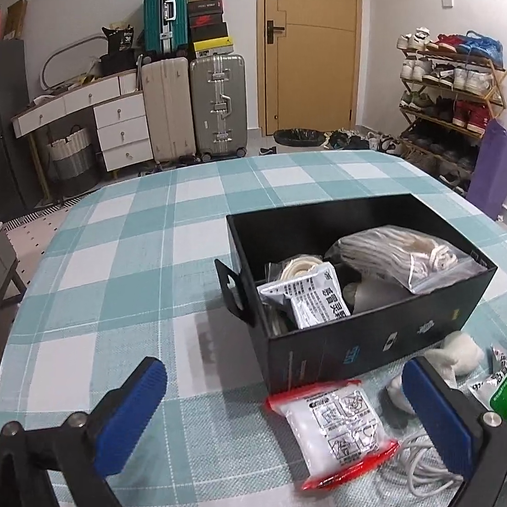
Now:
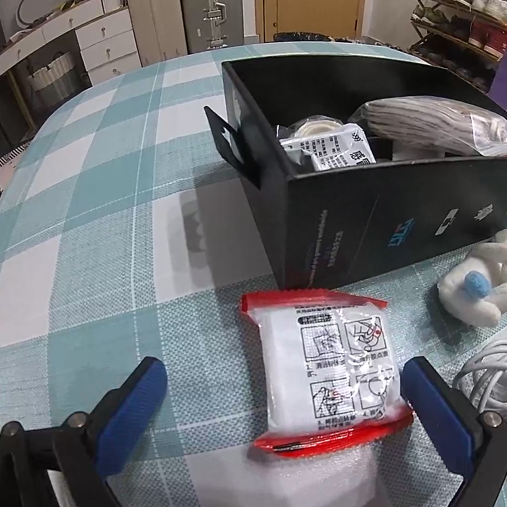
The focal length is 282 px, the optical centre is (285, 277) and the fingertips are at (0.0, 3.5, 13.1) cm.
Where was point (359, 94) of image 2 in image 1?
[335, 227]
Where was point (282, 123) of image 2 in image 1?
[273, 260]
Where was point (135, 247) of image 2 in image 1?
[161, 355]
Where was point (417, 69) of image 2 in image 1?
[383, 200]
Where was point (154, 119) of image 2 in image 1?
[170, 238]
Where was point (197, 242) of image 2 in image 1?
[209, 355]
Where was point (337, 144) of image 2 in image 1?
[312, 284]
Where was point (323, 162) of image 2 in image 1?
[301, 299]
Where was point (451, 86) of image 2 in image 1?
[413, 209]
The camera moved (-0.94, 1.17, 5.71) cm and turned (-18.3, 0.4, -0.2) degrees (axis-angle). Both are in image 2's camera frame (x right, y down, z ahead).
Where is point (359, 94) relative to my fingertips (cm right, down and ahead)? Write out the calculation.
Match in image 1: (335, 227)
Lens distortion: too large to triangulate
Estimated depth: about 16.0 cm
Right of the camera: about 5.1 cm
Down from the camera: about -12.6 cm
Offset = (right, down, depth) - fingertips = (5.1, -12.6, 16.0) - (0.0, 3.5, 13.1) = (5.1, -16.1, 2.9) cm
Would the fingertips close on that exact spot? no
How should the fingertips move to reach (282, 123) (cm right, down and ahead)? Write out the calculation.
Match in image 1: (273, 260)
Lens distortion: too large to triangulate
Estimated depth: about 16.5 cm
Right of the camera: about -0.2 cm
Down from the camera: about -10.1 cm
Offset = (right, down, depth) - fingertips = (-0.2, -10.1, 16.5) - (0.0, 3.5, 13.1) = (-0.2, -13.6, 3.4) cm
Would the fingertips close on that exact spot? no
